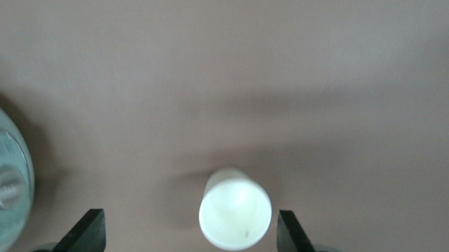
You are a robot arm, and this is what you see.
**Question:** How far does the TCP still need to travel forward to reach the level of the cup at (234, 211) in inches? No need to be exact. Digits only.
**Answer:** 6

